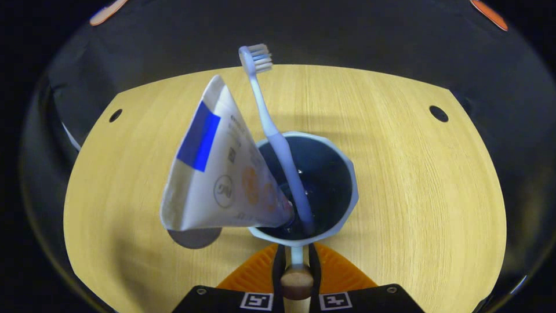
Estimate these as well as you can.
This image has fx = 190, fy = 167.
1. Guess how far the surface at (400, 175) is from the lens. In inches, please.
7.7 inches.
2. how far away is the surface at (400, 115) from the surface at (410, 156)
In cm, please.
8.9 centimetres.
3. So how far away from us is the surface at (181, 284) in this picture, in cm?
14.8 centimetres.
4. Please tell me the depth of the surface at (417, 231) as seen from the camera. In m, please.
0.152 metres.
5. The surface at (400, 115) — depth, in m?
0.247 metres.
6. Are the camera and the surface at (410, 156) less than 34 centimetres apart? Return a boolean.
True
